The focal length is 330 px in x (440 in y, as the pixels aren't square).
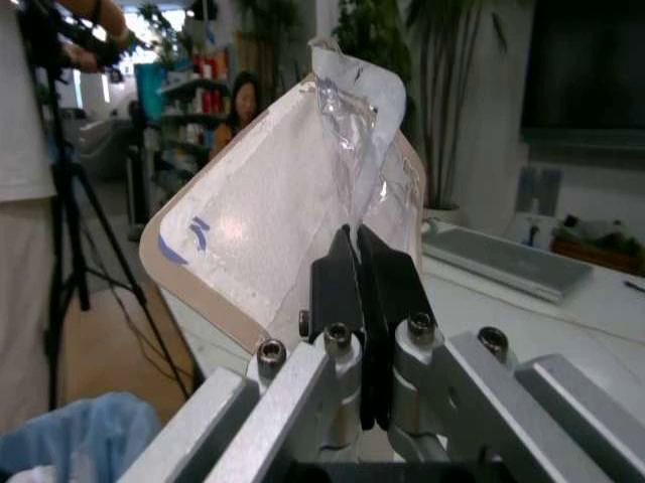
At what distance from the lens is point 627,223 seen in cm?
183.6

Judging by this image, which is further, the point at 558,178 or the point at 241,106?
the point at 241,106

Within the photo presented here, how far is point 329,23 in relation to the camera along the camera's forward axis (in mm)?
2959

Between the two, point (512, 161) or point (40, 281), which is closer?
point (40, 281)

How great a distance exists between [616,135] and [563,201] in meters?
0.40

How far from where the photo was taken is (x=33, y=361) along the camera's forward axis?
103.9 centimetres

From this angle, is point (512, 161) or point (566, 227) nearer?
point (566, 227)

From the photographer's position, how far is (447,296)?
58.6 centimetres

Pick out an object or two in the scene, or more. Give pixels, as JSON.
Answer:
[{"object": "tabletop", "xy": [464, 328]}]

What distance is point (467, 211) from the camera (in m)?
2.60

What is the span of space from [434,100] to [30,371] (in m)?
2.56

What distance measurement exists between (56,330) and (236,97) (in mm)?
1492

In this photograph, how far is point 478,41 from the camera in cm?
238.5

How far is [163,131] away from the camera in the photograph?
163.50 inches

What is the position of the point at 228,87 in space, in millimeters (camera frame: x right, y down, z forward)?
(-802, -1040, 2864)

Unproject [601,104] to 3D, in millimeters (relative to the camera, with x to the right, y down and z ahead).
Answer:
(1564, -585, 1791)

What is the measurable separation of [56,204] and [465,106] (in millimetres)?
2588

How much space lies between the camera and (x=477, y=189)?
2.52 meters
